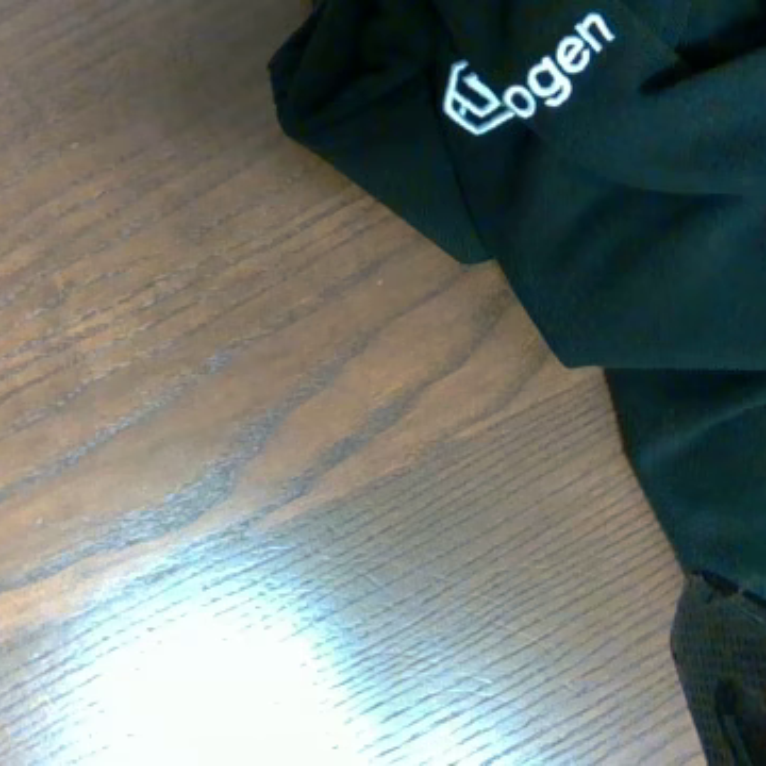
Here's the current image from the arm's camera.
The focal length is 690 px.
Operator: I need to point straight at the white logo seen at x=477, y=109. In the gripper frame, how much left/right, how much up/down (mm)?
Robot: The gripper should go 43 millimetres to the right and 60 millimetres up.
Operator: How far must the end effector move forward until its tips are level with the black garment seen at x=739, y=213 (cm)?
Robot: That'd be 13.8 centimetres.
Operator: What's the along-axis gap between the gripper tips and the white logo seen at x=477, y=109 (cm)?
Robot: About 14.3 centimetres along the axis.
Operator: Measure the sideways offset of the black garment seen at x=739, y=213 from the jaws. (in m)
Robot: 0.123 metres to the right, more or less.
